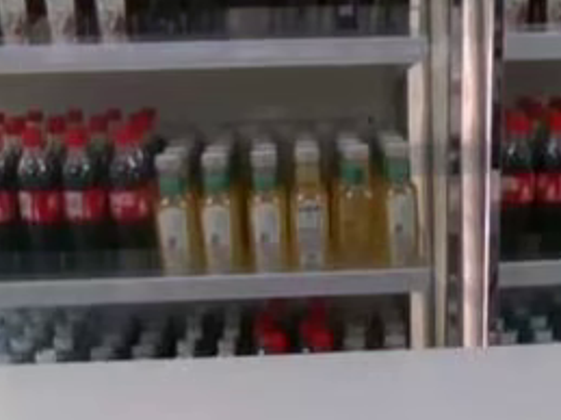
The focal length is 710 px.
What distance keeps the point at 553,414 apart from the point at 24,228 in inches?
35.85

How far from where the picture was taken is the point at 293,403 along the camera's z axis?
20.75 inches

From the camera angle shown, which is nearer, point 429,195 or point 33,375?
point 33,375

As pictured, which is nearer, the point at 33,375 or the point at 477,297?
the point at 33,375

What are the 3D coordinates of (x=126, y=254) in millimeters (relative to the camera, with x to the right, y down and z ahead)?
(-245, 73, 1167)

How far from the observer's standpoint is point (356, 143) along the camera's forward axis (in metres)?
1.154

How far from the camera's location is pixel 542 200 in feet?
3.722

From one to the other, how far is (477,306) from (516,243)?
17.4cm

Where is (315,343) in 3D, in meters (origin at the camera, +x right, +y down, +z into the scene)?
(0.059, 0.223, 1.177)

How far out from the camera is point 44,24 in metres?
1.153

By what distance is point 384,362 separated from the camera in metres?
0.592

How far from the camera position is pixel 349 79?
55.41 inches

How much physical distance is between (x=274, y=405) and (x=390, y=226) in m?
0.649

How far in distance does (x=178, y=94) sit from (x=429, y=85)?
52.4 centimetres

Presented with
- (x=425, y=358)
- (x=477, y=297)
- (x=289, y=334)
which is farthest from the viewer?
(x=289, y=334)

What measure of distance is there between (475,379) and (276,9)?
732 millimetres

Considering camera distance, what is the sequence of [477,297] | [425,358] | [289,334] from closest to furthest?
[425,358] → [477,297] → [289,334]

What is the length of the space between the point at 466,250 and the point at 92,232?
0.586 meters

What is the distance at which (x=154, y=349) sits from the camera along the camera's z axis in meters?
1.259

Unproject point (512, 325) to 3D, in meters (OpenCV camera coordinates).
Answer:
(0.434, 0.216, 1.289)

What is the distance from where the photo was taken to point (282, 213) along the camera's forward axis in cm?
114.8

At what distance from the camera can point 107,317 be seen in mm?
1396
